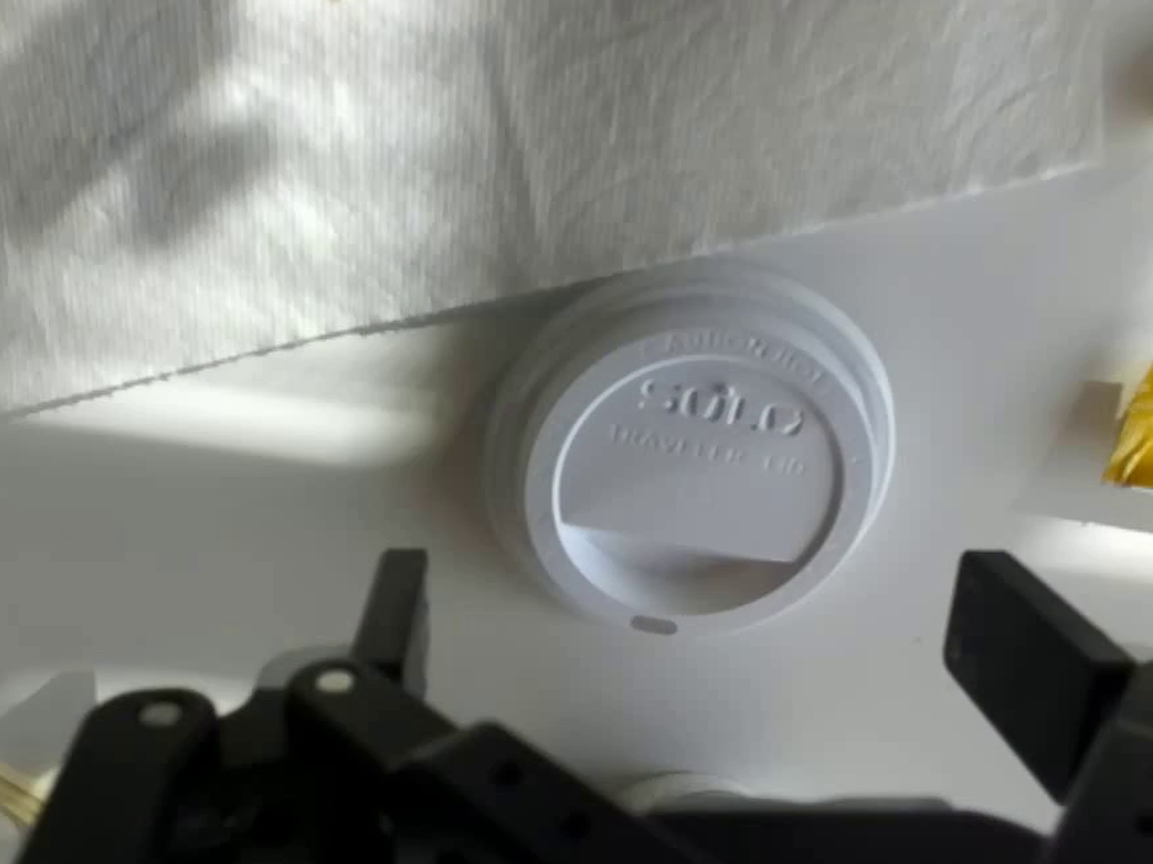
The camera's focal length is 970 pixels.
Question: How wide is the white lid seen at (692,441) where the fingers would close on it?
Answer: approx. 82 mm

